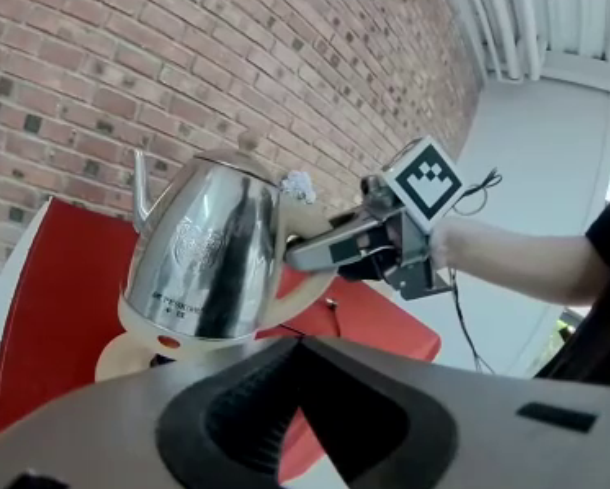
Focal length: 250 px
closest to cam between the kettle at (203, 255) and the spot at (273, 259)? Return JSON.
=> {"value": "kettle at (203, 255)"}
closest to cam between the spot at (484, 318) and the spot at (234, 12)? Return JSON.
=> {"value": "spot at (234, 12)"}
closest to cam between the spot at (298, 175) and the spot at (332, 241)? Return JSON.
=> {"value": "spot at (332, 241)"}
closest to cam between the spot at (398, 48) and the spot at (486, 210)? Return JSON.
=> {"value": "spot at (398, 48)"}
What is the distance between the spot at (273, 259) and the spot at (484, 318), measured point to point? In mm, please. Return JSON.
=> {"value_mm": 1905}
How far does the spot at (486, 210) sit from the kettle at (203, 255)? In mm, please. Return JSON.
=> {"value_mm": 2085}
